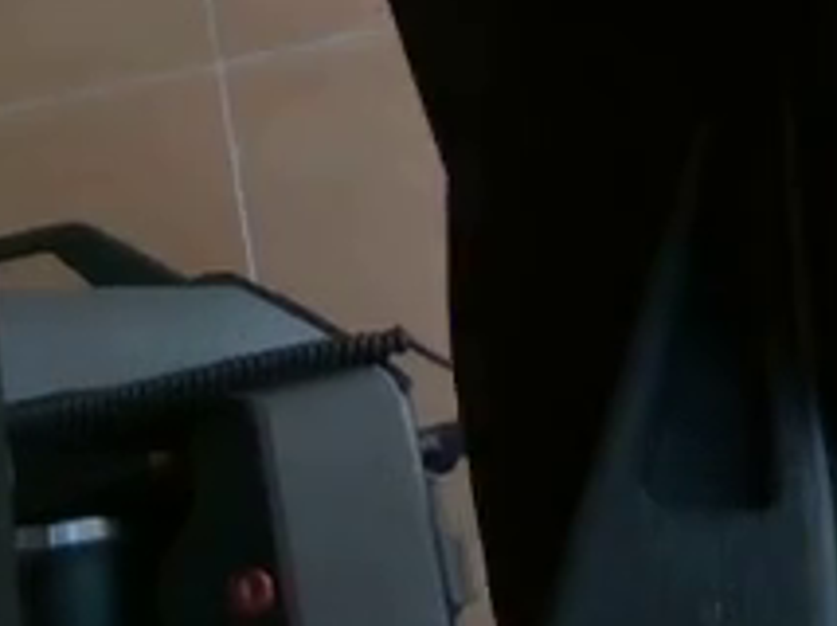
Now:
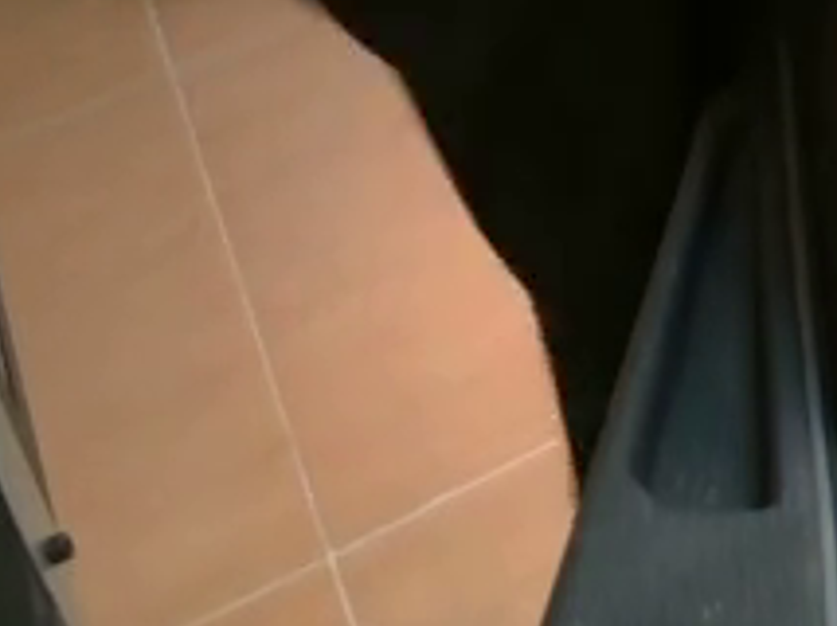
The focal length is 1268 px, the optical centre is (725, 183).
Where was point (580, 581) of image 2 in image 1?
on the gripper
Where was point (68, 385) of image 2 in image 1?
out of view
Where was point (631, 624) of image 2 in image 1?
on the gripper
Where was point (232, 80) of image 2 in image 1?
out of view
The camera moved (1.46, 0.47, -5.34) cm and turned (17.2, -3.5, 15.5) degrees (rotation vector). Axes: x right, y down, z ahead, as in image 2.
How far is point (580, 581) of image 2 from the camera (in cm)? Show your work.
In image 1: it moves with the camera, so can't triangulate
Depth ≈ 8.2 cm
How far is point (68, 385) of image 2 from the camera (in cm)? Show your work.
In image 1: out of view, so can't triangulate
Depth ≈ 152.0 cm
